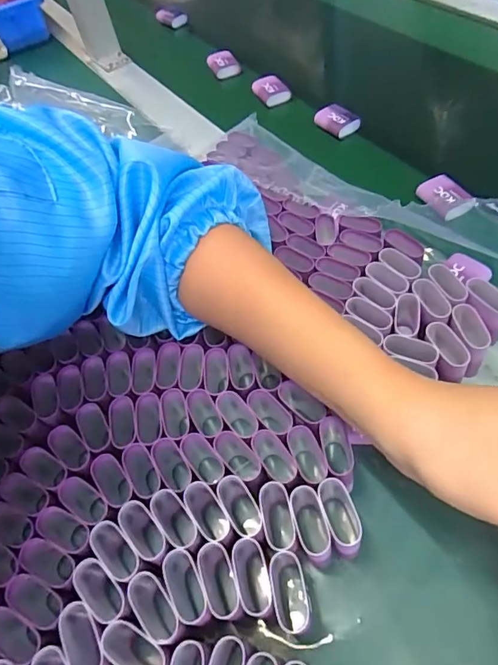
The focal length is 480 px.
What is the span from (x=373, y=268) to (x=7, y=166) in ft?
0.768

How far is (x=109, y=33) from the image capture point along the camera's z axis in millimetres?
646

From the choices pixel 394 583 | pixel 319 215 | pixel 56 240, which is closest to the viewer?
pixel 56 240

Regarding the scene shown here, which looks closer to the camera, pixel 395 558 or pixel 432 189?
pixel 395 558

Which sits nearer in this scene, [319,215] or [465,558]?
[465,558]

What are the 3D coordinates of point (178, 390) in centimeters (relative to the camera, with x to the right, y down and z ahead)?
(-4.4, 3.5, 31.3)

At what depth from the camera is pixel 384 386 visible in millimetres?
217

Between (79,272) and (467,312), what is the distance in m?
0.241

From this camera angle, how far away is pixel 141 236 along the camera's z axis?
27.8 centimetres

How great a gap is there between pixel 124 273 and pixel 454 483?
20.3 cm

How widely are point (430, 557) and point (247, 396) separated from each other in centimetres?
14.0

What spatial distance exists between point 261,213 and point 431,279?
12.8cm

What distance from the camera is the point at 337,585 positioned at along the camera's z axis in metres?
0.281

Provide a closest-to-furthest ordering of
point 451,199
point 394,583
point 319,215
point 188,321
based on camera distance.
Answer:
point 394,583 → point 188,321 → point 319,215 → point 451,199

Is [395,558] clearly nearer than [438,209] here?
Yes

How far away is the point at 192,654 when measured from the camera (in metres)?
0.257

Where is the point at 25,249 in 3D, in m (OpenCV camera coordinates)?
(-0.109, -0.042, 0.240)

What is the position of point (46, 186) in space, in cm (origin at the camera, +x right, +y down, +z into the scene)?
(-10.3, -7.6, 24.8)

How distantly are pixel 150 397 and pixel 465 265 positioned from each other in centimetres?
25.5

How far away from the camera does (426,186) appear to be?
0.426m

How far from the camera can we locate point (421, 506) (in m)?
0.283

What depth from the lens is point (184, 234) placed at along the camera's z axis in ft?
0.950

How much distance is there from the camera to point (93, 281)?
0.284 m
